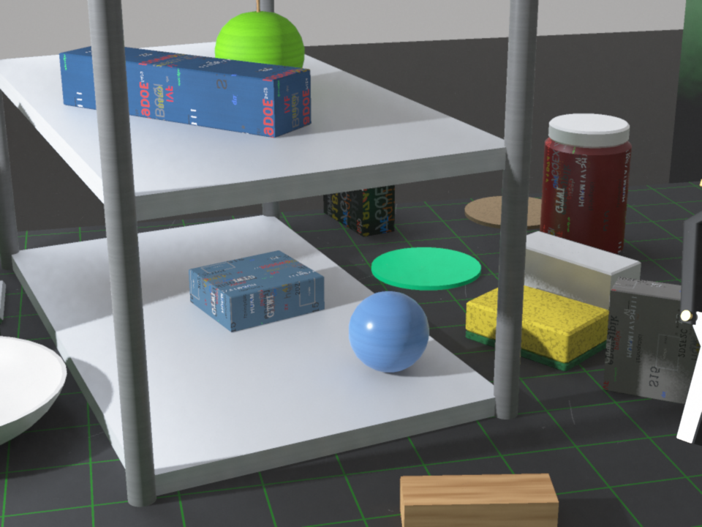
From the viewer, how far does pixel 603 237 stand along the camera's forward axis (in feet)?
3.51

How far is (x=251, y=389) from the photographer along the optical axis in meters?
0.81

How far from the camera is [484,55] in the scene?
5.25 m

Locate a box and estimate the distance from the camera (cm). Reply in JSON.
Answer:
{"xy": [256, 290], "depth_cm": 90.5}

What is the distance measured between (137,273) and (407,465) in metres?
0.21

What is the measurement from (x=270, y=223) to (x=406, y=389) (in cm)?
37.4

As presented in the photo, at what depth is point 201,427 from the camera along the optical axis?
30.00 inches

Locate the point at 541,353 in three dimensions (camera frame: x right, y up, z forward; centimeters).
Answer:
(14.1, -6.7, 87.8)

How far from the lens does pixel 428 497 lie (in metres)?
0.67

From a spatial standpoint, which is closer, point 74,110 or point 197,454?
point 197,454

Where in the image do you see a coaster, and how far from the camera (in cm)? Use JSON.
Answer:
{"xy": [425, 268], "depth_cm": 105.6}

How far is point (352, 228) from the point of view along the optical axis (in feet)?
3.83

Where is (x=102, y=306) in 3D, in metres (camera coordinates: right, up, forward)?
(-0.200, -0.034, 0.952)

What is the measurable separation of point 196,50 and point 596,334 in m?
0.43

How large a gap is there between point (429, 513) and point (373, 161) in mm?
208

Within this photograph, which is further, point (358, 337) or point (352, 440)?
point (358, 337)

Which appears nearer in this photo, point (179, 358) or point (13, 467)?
point (13, 467)

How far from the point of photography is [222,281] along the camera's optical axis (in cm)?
92.2

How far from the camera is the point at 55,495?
71.2 centimetres
